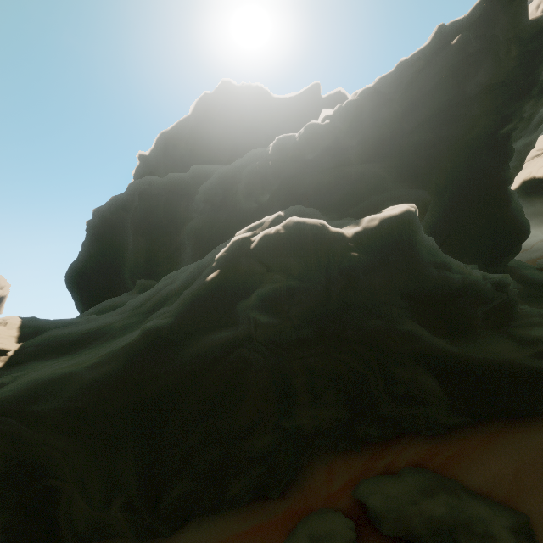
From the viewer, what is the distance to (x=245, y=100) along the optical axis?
4712cm

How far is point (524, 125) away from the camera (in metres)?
16.1

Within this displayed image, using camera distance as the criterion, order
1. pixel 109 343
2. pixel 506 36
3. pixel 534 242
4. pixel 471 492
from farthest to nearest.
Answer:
1. pixel 534 242
2. pixel 506 36
3. pixel 109 343
4. pixel 471 492

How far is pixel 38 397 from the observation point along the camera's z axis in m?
8.32

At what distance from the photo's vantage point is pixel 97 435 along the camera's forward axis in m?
7.88

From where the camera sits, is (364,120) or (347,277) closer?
(347,277)

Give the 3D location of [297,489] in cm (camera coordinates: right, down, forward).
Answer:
(83, 695, 867)

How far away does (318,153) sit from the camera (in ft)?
64.7

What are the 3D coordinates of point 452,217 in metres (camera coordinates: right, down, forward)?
(9.88, -2.94, 14.80)

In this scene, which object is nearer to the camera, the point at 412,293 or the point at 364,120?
the point at 412,293

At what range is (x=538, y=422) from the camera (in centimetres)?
793

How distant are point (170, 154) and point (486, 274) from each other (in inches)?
1898

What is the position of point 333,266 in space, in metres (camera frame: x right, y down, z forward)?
(2.02, -0.15, 8.79)

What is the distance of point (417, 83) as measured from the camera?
16.8m

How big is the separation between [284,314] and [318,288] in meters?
1.40

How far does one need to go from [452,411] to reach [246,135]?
4600 cm

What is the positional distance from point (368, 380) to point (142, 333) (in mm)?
7827

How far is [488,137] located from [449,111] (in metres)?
2.66

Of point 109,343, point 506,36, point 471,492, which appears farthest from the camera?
point 506,36

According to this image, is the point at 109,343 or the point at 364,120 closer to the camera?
the point at 109,343

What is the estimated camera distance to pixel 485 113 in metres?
15.4

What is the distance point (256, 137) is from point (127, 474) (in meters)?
47.3

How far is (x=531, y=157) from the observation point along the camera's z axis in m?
32.6
